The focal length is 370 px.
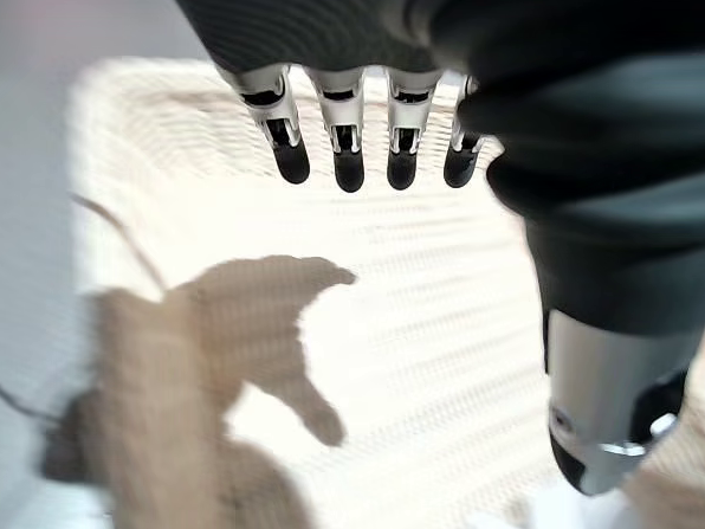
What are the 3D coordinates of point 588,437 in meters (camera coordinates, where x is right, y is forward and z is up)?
(0.056, 0.085, -0.041)

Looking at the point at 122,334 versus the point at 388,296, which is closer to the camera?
the point at 122,334

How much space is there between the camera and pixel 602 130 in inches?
1.90

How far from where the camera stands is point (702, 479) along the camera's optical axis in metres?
0.22

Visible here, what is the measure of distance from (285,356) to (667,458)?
10.17 inches

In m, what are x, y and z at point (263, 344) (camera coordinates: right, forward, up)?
(-0.053, 0.217, -0.048)

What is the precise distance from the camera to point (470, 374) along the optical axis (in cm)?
25.2

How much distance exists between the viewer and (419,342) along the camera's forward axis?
251mm

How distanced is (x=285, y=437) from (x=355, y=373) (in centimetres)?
5.5

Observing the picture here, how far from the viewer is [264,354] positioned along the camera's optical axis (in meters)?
0.21

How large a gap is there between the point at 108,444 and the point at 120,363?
0.03 metres

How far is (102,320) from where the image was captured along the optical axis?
5.26 inches

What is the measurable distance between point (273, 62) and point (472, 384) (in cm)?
23.1

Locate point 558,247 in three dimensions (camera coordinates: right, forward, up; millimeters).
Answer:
(36, 65, 3)

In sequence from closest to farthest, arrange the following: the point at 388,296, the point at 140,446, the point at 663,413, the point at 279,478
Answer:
the point at 663,413, the point at 140,446, the point at 279,478, the point at 388,296

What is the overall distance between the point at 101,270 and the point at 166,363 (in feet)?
0.15

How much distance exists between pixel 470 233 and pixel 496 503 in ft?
0.64

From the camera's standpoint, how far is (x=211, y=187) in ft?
0.83

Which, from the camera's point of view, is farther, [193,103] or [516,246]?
[516,246]

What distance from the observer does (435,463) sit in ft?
0.71

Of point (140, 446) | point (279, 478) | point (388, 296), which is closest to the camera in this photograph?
point (140, 446)

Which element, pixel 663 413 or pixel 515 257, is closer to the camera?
pixel 663 413

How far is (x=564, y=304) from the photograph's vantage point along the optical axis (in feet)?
0.23
